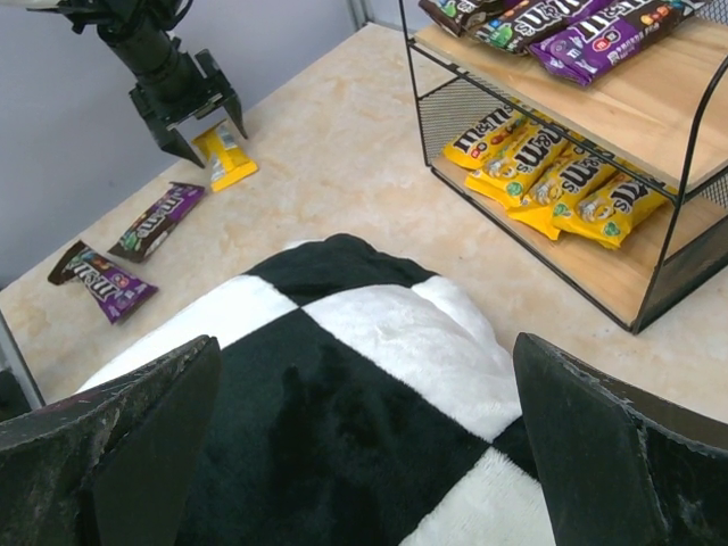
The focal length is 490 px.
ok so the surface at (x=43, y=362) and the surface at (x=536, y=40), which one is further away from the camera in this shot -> The surface at (x=43, y=362).
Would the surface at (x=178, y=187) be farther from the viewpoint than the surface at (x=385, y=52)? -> No.
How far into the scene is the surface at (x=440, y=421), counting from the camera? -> Approx. 22.9 centimetres.
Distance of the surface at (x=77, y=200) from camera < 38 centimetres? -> No.
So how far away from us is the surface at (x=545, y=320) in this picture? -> Approx. 43.2 centimetres.
